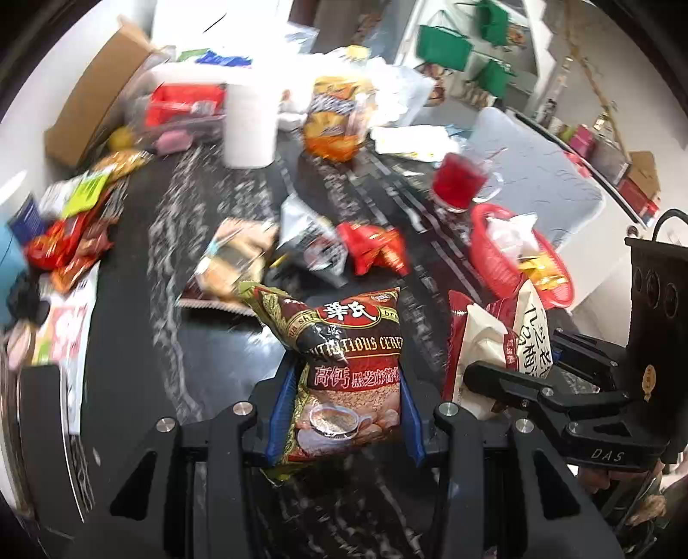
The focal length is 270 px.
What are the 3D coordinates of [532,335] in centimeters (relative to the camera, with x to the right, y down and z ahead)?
(10.9, 2.5, 12.1)

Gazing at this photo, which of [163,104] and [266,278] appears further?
[163,104]

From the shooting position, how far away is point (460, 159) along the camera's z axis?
0.317 meters

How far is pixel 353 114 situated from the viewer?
12.92 inches

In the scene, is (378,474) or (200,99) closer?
(378,474)

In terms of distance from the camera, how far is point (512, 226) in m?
0.292

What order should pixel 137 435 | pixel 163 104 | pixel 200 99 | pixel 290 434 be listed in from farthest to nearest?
pixel 200 99, pixel 163 104, pixel 137 435, pixel 290 434

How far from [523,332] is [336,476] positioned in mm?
142

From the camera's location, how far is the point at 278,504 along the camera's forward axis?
0.388 ft

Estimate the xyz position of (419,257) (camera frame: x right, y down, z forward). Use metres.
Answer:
(0.087, -0.038, 0.289)

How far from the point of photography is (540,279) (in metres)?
0.278

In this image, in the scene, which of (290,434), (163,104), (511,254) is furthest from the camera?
(163,104)

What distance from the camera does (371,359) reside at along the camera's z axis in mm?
94

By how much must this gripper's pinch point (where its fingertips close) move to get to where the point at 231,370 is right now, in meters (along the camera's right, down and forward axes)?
(-0.077, 0.020, 0.035)

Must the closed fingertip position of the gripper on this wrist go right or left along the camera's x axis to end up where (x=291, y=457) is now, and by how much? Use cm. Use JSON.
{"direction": "left", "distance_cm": 1.9}

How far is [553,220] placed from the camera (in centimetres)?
48.5

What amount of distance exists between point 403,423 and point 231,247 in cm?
18.5

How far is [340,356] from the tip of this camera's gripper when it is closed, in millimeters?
41

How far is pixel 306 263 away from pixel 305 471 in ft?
0.505

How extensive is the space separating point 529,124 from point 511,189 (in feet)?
3.922

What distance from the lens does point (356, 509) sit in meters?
0.125

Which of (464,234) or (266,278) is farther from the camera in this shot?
(464,234)

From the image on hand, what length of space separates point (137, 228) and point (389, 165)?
41.2 centimetres

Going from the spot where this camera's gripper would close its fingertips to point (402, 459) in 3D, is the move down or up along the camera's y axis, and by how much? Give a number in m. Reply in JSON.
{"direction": "down", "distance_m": 0.081}

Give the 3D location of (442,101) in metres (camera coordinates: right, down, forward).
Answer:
(0.792, -1.511, 1.592)

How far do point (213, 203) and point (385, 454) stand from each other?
0.298m

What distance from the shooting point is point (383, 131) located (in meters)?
0.477
